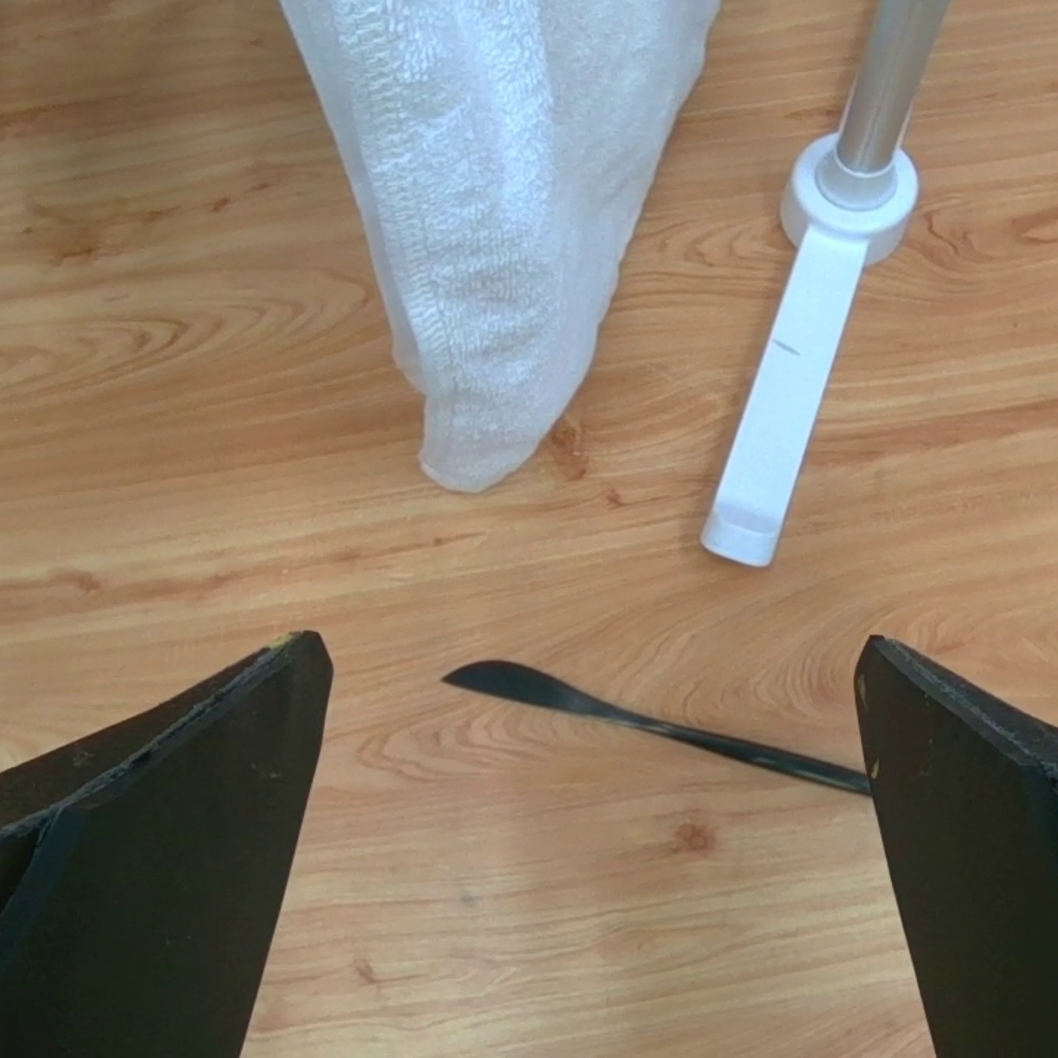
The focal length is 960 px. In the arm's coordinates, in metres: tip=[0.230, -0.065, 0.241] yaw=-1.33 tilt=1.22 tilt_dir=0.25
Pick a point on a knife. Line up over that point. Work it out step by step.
Knife: at (507, 681)
Spot straight below the gripper: (607, 790)
Offset right in the picture ≈ -0.040 m
Offset up in the picture ≈ 0.042 m
Picture right, in the arm's axes = (cos(yaw), sin(yaw)) = (cos(-1.33), sin(-1.33)) = (0.238, -0.971)
Picture up, in the arm's axes = (-sin(yaw), cos(yaw)) = (0.971, 0.238)
Move = offset right × picture right + offset up × picture up = -0.040 × (0.238, -0.971) + 0.042 × (0.971, 0.238) = (0.031, 0.049) m
Target = tip + move = (0.230, -0.065) + (0.031, 0.049) = (0.261, -0.016) m
Distance to move = √(0.031² + 0.049²) = 0.058 m
Already lined up (within 0.02 m)? 0.058 ≥ 0.02, so no
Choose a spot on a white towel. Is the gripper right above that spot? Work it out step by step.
White towel: at (501, 100)
Spot straight below the gripper: (607, 790)
Offset right in the picture ≈ -0.025 m
Offset up in the picture ≈ 0.143 m
Picture right, in the arm's axes = (cos(yaw), sin(yaw)) = (cos(-1.33), sin(-1.33)) = (0.238, -0.971)
Picture up, in the arm's axes = (-sin(yaw), cos(yaw)) = (0.971, 0.238)
Move = offset right × picture right + offset up × picture up = -0.025 × (0.238, -0.971) + 0.143 × (0.971, 0.238) = (0.133, 0.058) m
Target = tip + move = (0.230, -0.065) + (0.133, 0.058) = (0.363, -0.007) m
Distance to move = √(0.133² + 0.058²) = 0.145 m
Lined up (within 0.02 m)? 0.145 ≥ 0.02, so no
